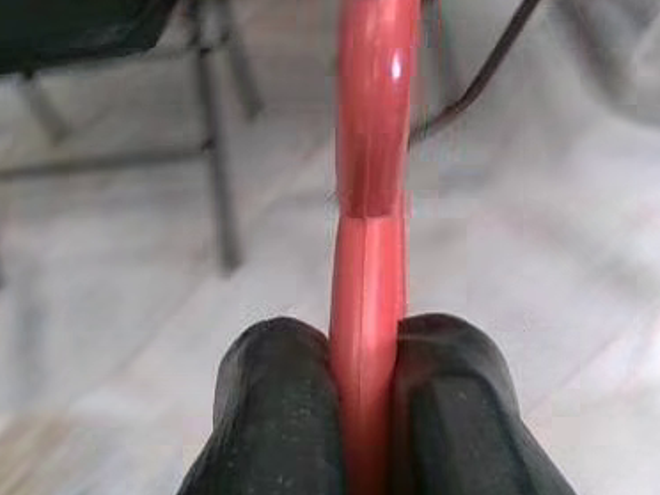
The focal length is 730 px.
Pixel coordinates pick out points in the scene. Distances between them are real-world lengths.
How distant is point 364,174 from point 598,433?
833 millimetres

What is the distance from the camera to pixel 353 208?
85mm

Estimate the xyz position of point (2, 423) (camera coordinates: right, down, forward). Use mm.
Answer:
(-436, 233, 917)

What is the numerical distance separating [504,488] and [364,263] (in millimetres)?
32

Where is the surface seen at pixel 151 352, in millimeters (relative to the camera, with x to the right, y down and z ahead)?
(-245, 144, 965)

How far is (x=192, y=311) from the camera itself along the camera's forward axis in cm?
100.3

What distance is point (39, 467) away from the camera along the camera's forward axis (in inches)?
34.05

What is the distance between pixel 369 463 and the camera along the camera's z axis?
3.00 inches

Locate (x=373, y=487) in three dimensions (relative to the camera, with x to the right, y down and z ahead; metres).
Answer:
(0.005, 0.026, 0.076)

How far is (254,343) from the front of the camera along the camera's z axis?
3.21 inches

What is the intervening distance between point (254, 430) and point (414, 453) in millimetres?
15

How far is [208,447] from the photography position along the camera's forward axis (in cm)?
6.8

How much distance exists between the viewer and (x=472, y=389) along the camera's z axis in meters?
0.071

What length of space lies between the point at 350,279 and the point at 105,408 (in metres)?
0.903

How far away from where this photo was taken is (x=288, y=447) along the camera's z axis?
0.063 m

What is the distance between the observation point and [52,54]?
843 millimetres
